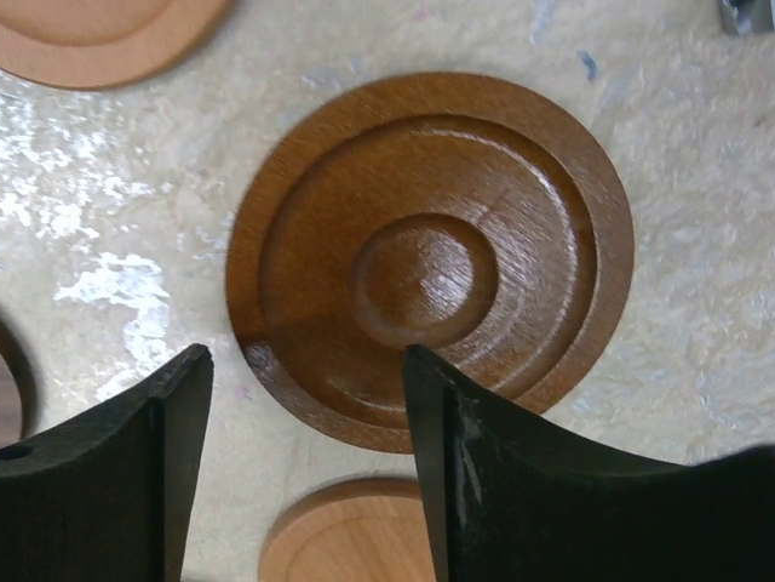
To be level with the reddish-brown ringed wooden coaster at (432, 230), the gripper must still advance 0.021 metres.
The lateral move that lines the hand up with the reddish-brown ringed wooden coaster at (432, 230) is 0.034 metres to the right.
The lateral shift required before the jaws line up with the light tan round wooden coaster at (350, 534) is 0.015 metres to the right.
